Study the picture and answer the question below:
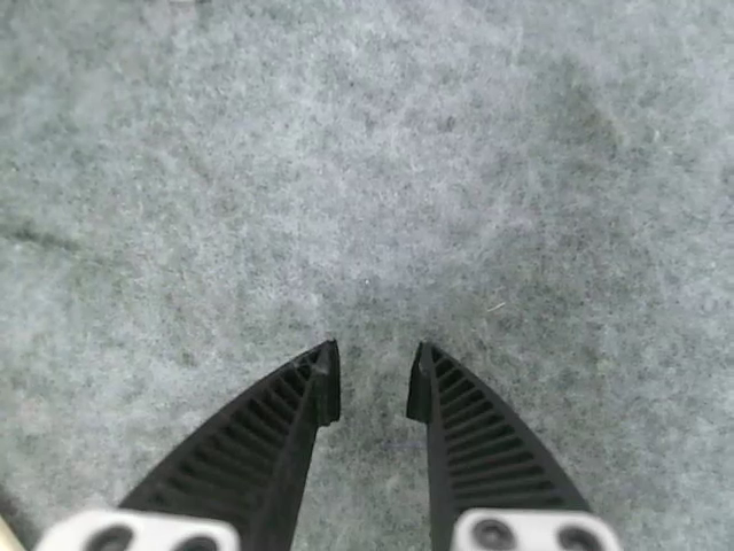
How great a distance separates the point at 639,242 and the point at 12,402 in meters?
0.176

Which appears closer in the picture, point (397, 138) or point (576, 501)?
point (576, 501)

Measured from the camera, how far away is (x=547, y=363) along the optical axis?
0.145 m

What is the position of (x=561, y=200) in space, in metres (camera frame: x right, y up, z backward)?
(0.054, 0.022, -0.152)

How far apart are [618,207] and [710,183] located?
0.100 feet

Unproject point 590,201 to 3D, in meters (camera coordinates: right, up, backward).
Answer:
(0.062, 0.022, -0.153)

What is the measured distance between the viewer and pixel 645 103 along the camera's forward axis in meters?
0.157

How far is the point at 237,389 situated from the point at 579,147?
120 millimetres

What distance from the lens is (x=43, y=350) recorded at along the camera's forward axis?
134mm

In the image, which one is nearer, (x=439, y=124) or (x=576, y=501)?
(x=576, y=501)

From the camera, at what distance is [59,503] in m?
0.130

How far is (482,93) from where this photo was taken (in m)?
0.154

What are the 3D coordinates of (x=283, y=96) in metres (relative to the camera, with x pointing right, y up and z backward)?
(-0.027, 0.051, -0.149)

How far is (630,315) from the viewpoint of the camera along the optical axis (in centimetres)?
14.9

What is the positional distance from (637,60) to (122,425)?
0.180m

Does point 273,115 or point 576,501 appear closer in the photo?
point 576,501

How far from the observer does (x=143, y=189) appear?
14.2cm

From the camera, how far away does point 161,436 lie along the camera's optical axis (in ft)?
0.439

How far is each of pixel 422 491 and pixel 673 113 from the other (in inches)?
5.26

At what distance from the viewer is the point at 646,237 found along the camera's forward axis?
0.501 ft

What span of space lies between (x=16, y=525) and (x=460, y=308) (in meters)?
0.126
